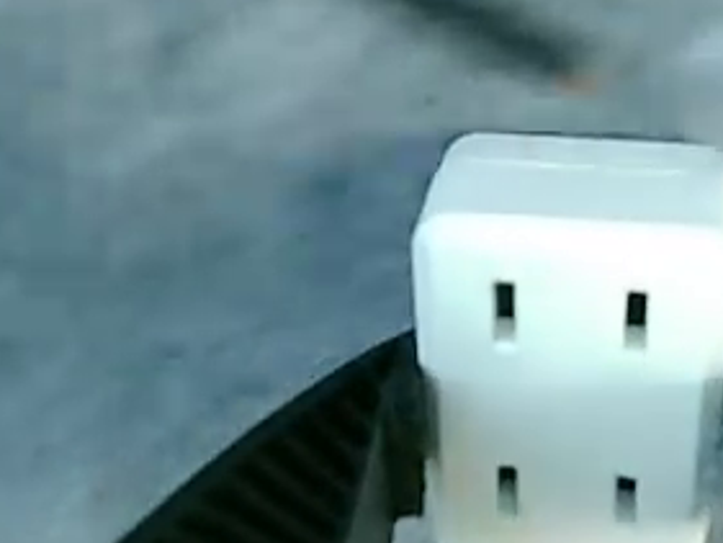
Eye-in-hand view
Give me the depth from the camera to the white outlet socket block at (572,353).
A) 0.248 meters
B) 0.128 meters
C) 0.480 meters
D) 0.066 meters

B

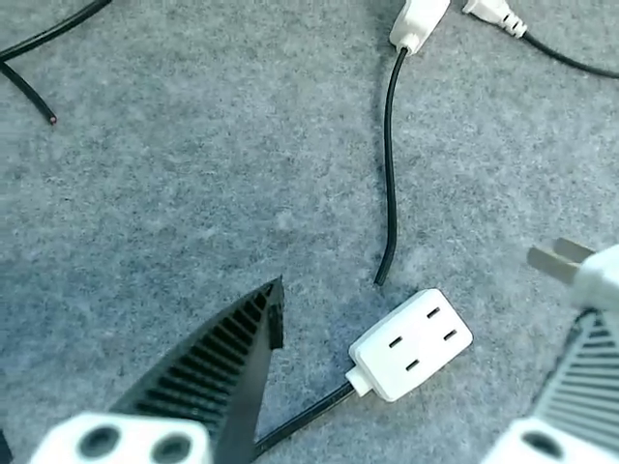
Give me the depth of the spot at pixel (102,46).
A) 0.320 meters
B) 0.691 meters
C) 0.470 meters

A

